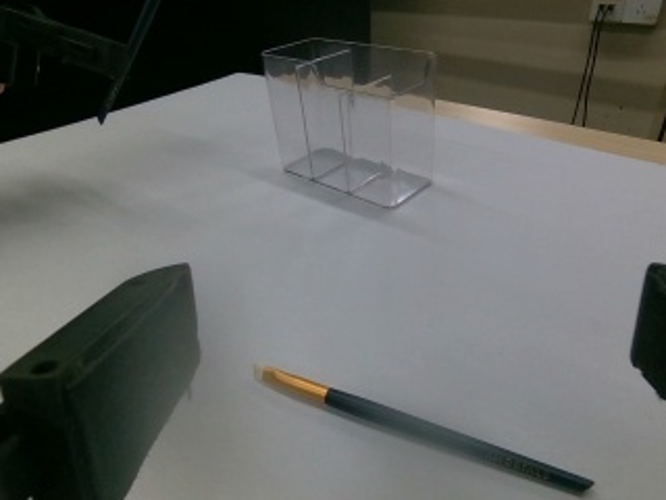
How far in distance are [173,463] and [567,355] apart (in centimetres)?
18.3

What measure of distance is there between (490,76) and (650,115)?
0.523m

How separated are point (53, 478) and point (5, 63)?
1.176 ft

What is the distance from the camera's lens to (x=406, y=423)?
0.189 m

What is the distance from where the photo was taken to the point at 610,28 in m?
1.211

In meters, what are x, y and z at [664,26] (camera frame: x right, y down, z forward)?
(0.890, -0.602, 1.129)

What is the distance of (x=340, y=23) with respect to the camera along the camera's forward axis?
1375 millimetres

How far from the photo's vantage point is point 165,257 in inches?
12.49

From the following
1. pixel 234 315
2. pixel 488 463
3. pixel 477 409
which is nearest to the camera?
pixel 488 463

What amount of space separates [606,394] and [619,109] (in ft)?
4.675

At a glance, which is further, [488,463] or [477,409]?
[477,409]

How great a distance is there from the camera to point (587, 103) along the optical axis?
134.8cm

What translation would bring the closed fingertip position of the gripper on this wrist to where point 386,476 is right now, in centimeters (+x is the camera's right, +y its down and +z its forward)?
(0.2, 8.2, 6.3)

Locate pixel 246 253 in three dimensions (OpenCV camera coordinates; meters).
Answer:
(-0.057, 0.002, 0.311)

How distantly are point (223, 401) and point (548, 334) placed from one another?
16.2 cm

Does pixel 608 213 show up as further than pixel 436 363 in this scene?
Yes

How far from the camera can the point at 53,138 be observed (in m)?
0.543

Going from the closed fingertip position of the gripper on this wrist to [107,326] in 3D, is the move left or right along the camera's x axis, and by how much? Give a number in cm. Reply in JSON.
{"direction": "left", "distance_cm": 5.1}

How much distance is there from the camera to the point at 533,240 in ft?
0.939

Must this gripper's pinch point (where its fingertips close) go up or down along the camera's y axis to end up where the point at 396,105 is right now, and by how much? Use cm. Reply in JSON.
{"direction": "up", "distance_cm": 10.0}

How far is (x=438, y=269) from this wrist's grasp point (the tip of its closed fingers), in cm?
16.8

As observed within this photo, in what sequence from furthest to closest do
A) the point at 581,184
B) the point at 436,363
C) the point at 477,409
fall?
the point at 581,184 > the point at 436,363 > the point at 477,409

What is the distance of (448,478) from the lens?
17.0 cm

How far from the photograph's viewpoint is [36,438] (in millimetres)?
60

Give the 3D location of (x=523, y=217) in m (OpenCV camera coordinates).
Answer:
(0.135, -0.023, 0.308)

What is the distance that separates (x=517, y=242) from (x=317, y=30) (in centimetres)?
124.9

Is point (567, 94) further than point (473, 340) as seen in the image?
Yes
